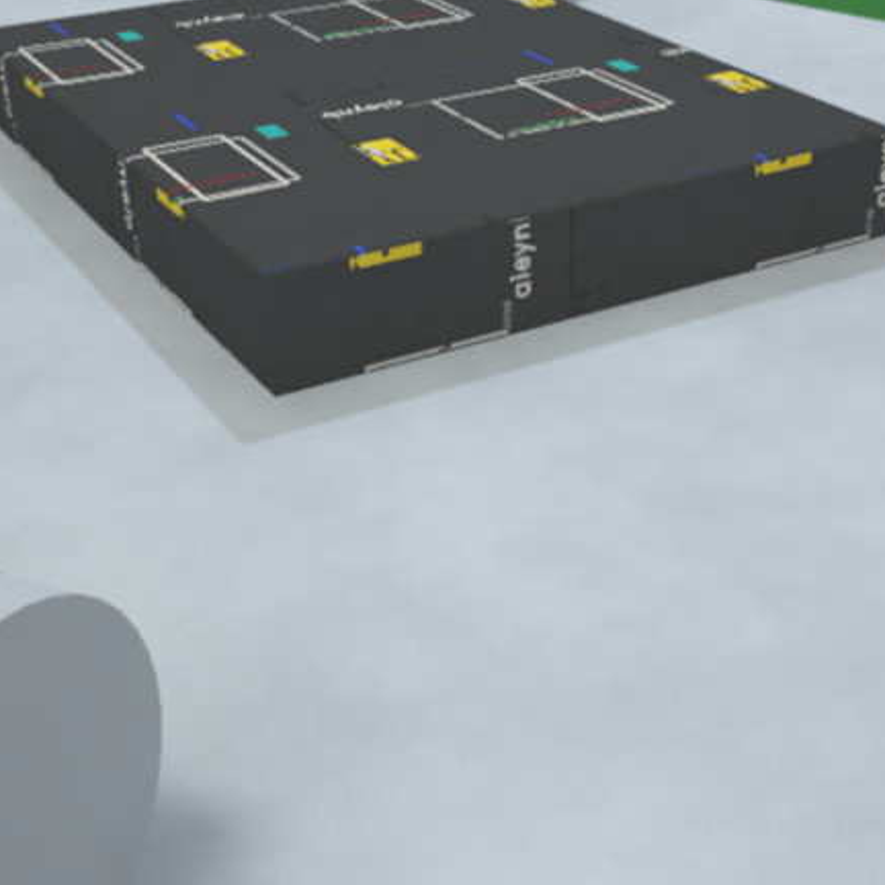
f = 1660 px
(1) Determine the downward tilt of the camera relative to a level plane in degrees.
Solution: around 29°
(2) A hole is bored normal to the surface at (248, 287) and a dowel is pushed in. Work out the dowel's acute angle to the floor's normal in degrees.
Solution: around 90°
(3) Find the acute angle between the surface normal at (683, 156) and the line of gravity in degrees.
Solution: around 0°
